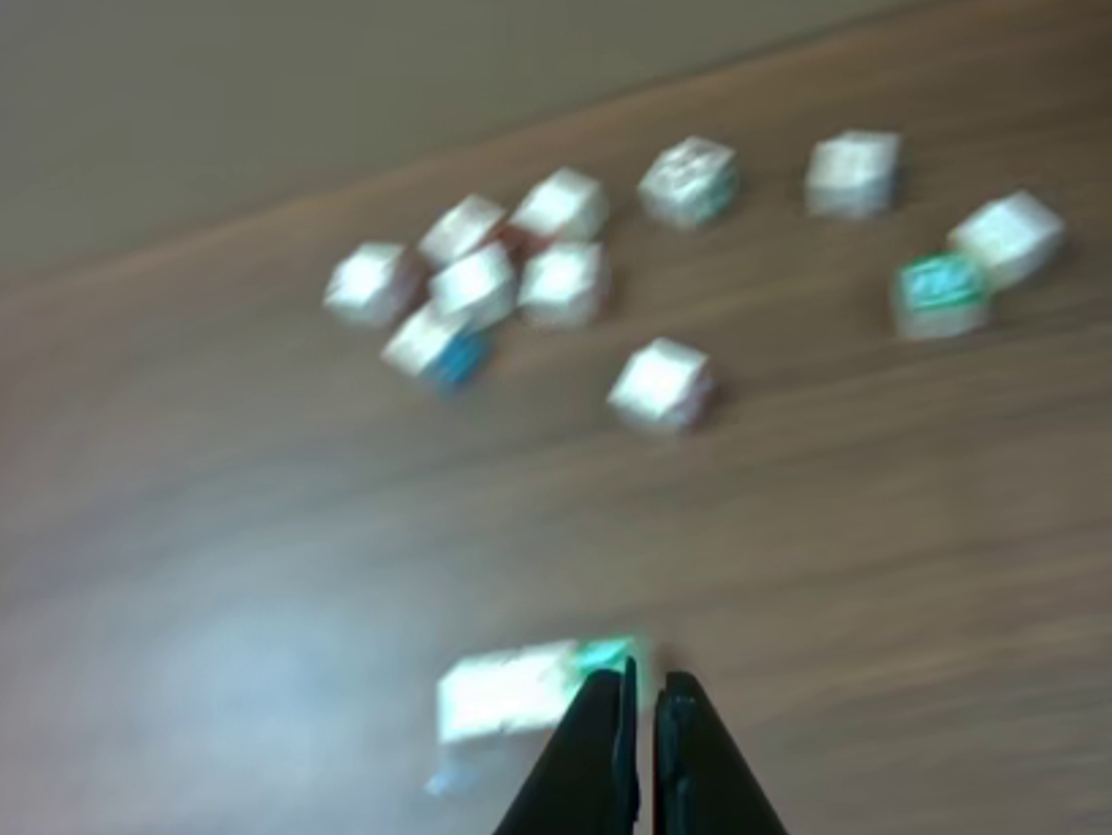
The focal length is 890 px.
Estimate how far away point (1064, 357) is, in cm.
43.3
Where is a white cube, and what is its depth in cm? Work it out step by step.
Position in the image: (1012, 232)
Opposite edges: (983, 207), (1041, 268)
Size in the image = √((1041 − 983)² + (268 − 207)²) = 84 px
Real size ≈ 4.3 cm
Depth = focal length × real size / size in the image = 890 × 4.3 / 84 = 45.6 cm
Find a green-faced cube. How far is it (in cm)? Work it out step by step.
Position in the image: (939, 284)
Opposite edges: (935, 255), (946, 336)
Size in the image = √((946 − 935)² + (336 − 255)²) = 82 px
Real size ≈ 4.1 cm
Depth = focal length × real size / size in the image = 890 × 4.1 / 82 = 44.5 cm
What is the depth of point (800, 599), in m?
0.42
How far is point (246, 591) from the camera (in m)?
0.49
